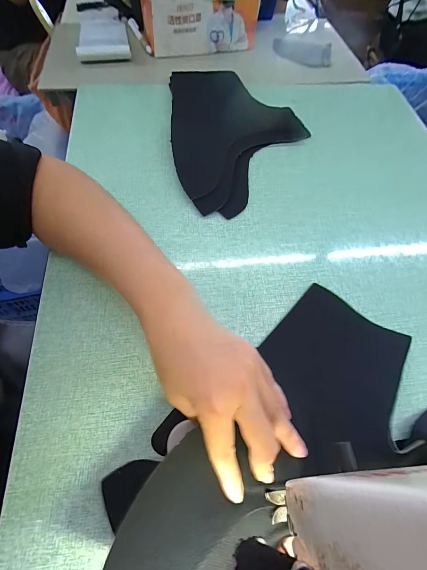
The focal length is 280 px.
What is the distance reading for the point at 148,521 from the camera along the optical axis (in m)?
0.154

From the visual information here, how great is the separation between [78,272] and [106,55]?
441 mm

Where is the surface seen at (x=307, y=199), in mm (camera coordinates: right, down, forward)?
(117, -103, 376)

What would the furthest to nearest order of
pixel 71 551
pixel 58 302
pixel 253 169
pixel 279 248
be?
pixel 253 169
pixel 279 248
pixel 58 302
pixel 71 551

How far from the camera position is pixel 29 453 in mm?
193

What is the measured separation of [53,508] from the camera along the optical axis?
0.177m

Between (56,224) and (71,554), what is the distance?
250 mm

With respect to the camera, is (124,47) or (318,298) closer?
(318,298)

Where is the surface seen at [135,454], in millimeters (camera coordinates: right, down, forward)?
(-61, 133, 201)

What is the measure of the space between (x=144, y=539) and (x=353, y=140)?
616mm

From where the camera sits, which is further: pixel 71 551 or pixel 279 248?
pixel 279 248

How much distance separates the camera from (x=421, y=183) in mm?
644

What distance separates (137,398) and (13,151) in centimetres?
23.7

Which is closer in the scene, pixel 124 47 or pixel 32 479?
pixel 32 479

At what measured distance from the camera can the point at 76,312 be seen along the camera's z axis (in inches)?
10.20

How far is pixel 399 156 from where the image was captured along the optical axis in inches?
24.14

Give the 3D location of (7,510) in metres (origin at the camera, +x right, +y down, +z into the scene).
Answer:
(-0.146, 0.160, 0.173)

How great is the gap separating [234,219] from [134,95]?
30.6 cm

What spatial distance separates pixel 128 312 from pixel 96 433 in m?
0.108

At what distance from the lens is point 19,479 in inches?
7.23

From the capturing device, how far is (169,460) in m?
0.174

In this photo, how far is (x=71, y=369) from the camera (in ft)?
0.757

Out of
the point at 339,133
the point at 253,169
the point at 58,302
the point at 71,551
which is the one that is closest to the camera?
the point at 71,551
